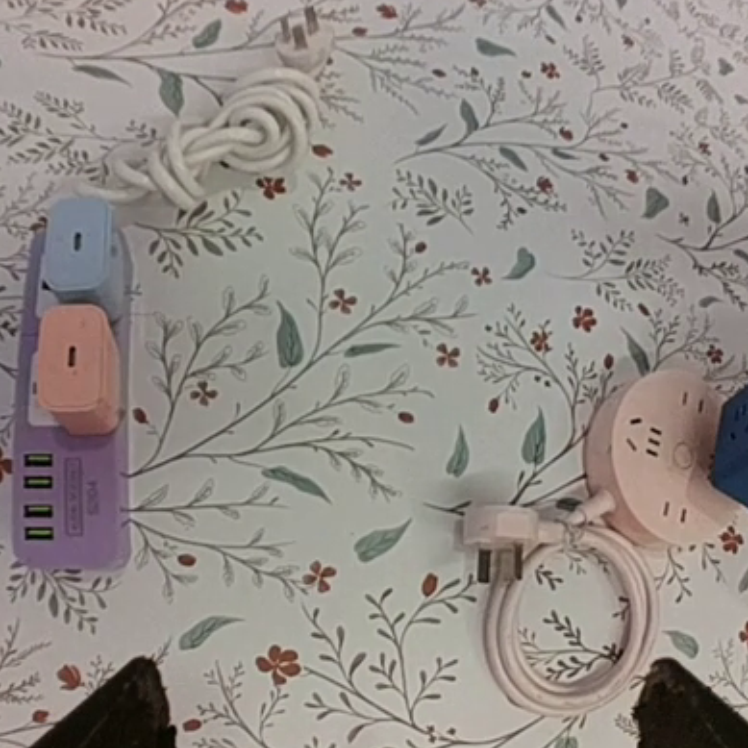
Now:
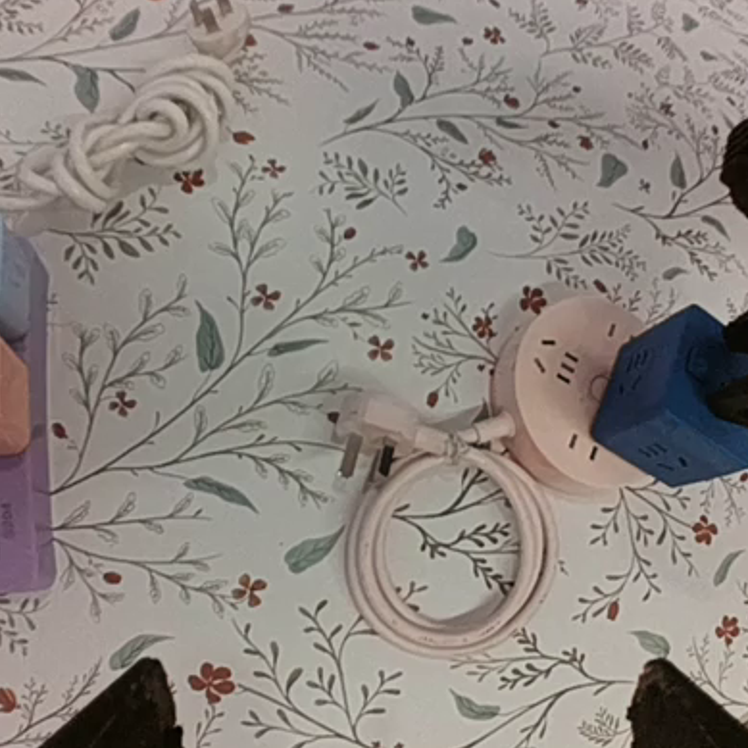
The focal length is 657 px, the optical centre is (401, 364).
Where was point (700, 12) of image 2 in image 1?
[735, 57]
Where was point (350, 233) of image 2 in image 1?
[421, 247]
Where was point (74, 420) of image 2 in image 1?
[155, 406]
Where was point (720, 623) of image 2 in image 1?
[743, 628]
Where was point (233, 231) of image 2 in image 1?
[313, 238]
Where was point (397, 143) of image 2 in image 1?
[463, 166]
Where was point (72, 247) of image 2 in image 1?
[156, 241]
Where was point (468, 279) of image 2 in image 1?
[526, 296]
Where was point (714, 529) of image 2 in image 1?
[740, 540]
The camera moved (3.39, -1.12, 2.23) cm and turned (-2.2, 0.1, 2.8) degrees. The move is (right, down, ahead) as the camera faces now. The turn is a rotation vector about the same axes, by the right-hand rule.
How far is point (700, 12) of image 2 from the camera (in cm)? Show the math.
Same point in image 1: (735, 57)
Lens distortion: too large to triangulate
Depth: about 50.3 cm
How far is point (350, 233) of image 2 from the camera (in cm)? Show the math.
Same point in image 1: (421, 247)
Lens distortion: small
Without the rotation = (421, 247) rotated by (2.2, -0.1, -2.8) degrees = (414, 220)
Parallax in x = 414 - 350 = 64 px
Pixels from centre = 414 - 401 = 13 px
Depth = (focal length * move right - pixels from centre * move ahead) / parallax = (657 * 3.39 - 13 * 2.23) / 64 = (2227.23 - 28.99) / 64 = 2198.24 / 64 = 34.3 cm
